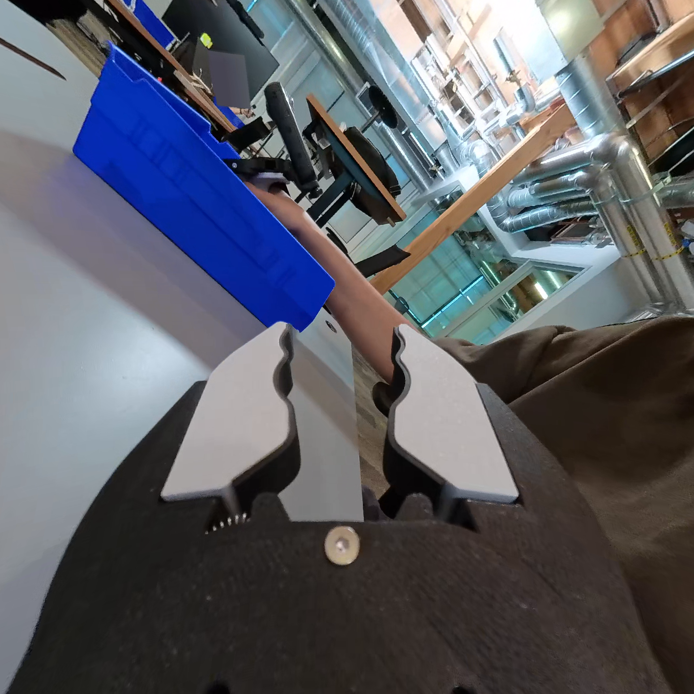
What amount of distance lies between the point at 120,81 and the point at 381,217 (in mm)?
2052

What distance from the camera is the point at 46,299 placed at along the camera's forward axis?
0.16 meters

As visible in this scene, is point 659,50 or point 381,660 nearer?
point 381,660

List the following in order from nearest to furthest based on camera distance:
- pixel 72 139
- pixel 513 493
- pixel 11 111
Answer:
pixel 513 493 → pixel 11 111 → pixel 72 139

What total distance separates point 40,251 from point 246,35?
656.0cm

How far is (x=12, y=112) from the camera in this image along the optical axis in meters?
0.25

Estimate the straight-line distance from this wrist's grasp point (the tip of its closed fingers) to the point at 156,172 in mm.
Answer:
285

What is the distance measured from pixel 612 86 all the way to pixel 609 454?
11.017 ft

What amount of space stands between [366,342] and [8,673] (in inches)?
14.26

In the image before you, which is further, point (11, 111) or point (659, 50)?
point (659, 50)

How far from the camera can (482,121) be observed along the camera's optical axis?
3.47m

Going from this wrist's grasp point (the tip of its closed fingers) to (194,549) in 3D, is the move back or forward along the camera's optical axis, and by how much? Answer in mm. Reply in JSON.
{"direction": "back", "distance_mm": 95}

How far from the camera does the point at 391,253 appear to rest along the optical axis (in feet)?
6.61

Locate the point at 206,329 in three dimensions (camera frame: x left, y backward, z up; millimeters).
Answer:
(124, -258, 16)

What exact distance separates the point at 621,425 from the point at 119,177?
546mm

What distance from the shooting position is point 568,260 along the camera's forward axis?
315.5 centimetres

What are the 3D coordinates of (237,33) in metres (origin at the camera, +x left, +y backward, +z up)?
(1.687, -4.478, 4.828)

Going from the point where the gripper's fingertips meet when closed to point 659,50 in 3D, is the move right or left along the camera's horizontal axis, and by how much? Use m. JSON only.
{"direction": "right", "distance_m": 2.021}

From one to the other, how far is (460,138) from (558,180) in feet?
6.33

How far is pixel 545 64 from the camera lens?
78.88 inches

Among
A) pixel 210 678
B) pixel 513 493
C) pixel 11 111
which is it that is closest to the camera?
pixel 210 678

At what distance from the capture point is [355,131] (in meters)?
1.51

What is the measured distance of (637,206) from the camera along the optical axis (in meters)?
2.05

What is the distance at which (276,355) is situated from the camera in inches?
4.08

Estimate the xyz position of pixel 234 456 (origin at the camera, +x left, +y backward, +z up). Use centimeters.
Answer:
(2.7, -6.9, -2.6)

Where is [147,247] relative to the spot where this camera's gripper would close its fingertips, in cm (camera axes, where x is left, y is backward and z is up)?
(18.6, -12.9, 8.5)
